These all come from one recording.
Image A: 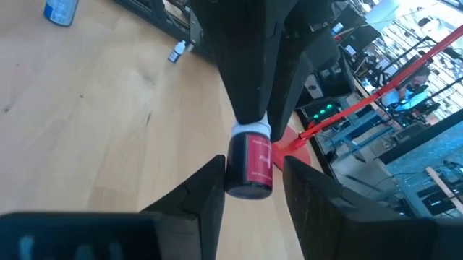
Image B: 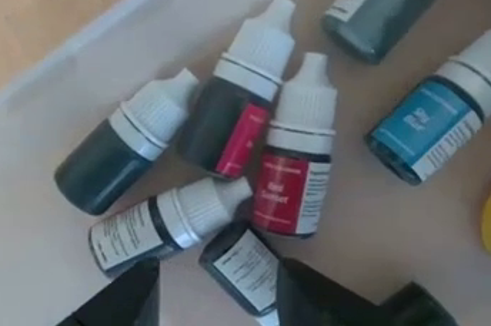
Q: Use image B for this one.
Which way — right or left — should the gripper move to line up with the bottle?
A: right
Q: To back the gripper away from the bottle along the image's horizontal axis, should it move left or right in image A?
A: right
